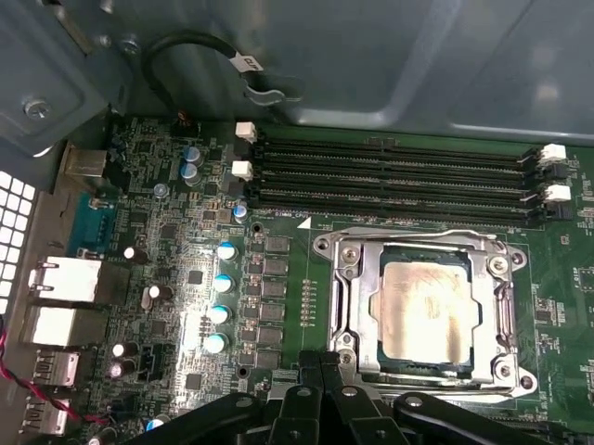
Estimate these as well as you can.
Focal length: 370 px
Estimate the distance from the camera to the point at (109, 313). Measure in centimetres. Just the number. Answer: 17
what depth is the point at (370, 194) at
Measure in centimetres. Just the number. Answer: 18
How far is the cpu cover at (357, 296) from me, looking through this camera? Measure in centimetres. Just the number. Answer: 17
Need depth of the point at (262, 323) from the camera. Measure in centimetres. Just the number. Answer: 17
